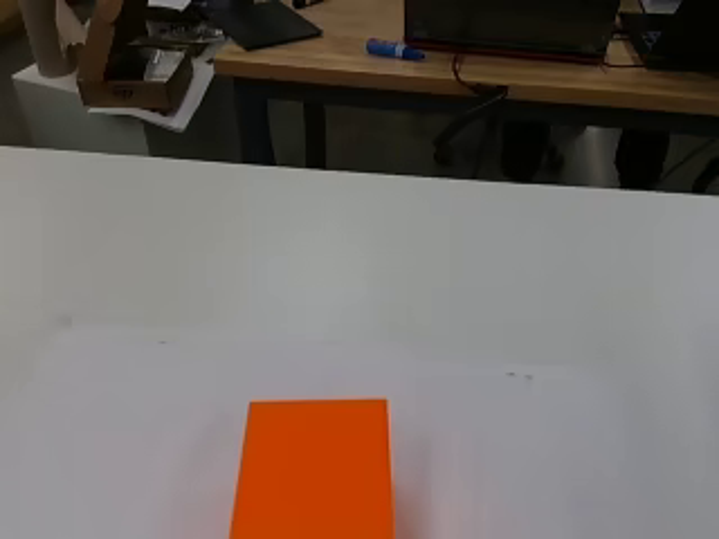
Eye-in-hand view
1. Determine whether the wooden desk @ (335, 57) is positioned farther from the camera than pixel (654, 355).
yes
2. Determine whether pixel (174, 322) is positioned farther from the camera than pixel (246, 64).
no
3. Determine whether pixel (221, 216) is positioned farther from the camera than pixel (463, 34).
no
